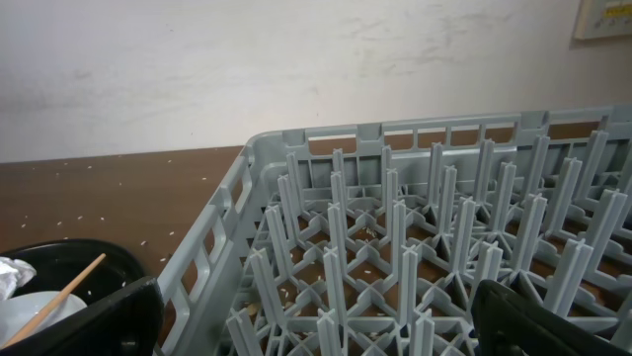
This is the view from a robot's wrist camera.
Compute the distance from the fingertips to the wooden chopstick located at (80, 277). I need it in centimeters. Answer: 35.7
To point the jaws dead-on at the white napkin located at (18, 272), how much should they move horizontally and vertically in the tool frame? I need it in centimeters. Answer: 32.6 to the left, then 17.0 down
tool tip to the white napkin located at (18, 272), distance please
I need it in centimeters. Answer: 41.9
